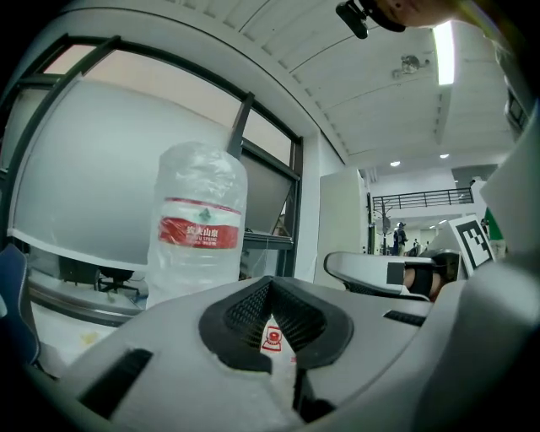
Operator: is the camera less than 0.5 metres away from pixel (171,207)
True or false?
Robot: true
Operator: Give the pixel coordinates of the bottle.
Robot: (196,224)
